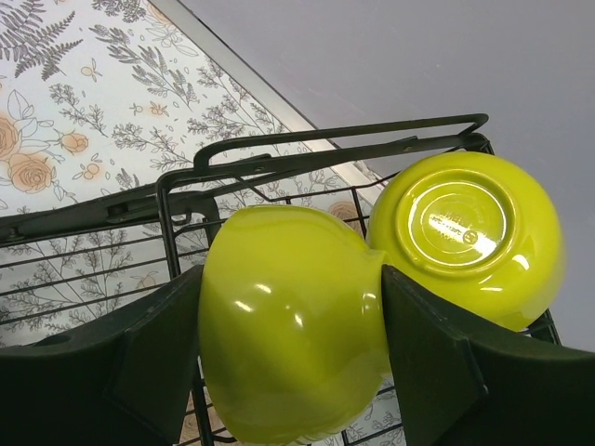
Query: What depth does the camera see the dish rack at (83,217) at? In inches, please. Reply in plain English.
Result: 8 in or so.
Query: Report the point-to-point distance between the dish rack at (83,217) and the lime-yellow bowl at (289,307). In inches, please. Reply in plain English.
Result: I'd say 6 in.
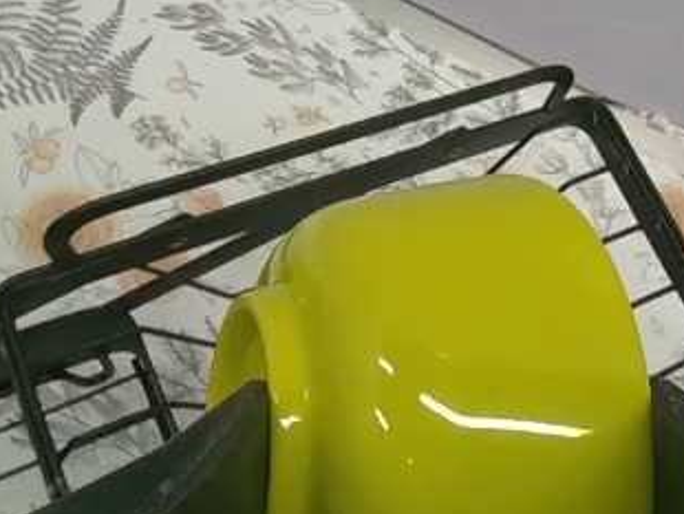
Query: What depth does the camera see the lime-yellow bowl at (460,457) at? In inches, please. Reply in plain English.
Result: 5 in or so.
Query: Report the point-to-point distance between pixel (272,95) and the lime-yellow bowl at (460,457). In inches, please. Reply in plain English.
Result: I'd say 13 in.
